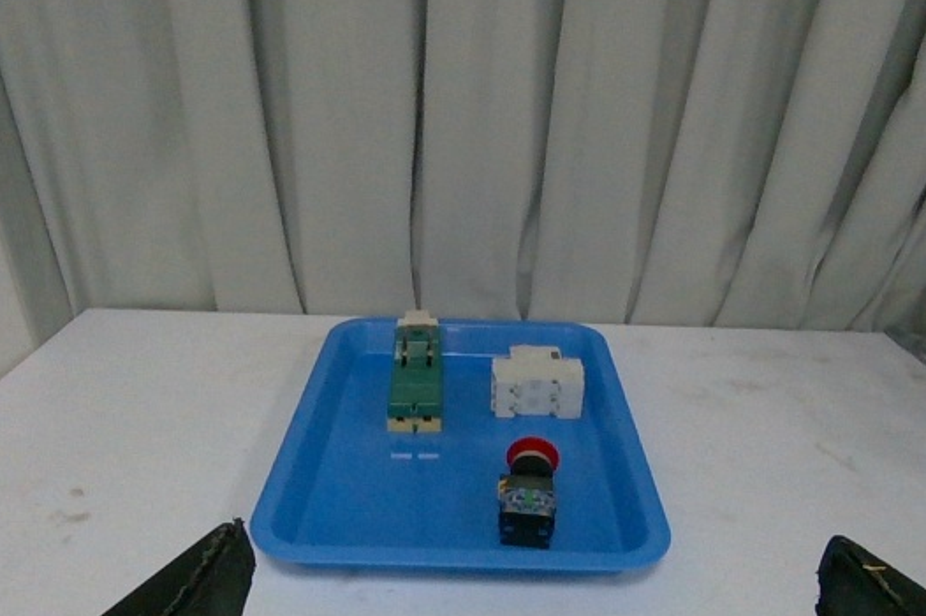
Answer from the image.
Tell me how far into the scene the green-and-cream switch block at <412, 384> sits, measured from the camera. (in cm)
~58 cm.
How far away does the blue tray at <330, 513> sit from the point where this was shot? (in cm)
~49 cm.
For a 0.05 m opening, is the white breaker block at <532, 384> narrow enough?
No.
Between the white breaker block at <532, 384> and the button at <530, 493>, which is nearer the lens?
The button.
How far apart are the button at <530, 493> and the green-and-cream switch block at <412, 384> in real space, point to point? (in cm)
~16 cm.
